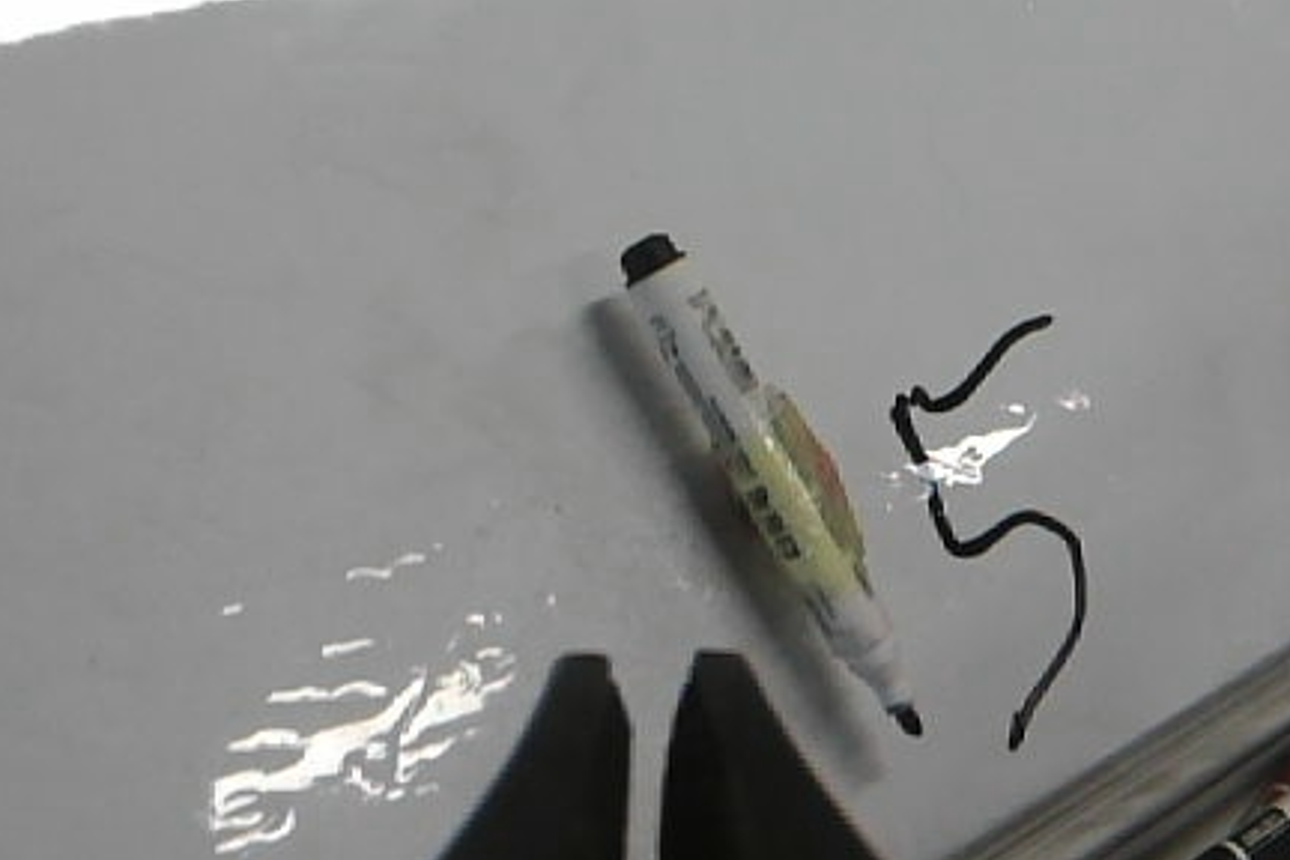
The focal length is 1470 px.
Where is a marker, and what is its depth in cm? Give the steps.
Location: (783, 473)
Endpoints: (648, 236), (918, 714)
Apparent span = sqrt((918 - 648)^2 + (714 - 236)^2) = 549 px
Real span ≈ 12.4 cm
Distance from the camera = focal length * real span / apparent span = 1470 * 12.4 / 549 = 33.2 cm
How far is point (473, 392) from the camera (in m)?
0.32
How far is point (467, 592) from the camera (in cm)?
30.6
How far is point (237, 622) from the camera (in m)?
0.28
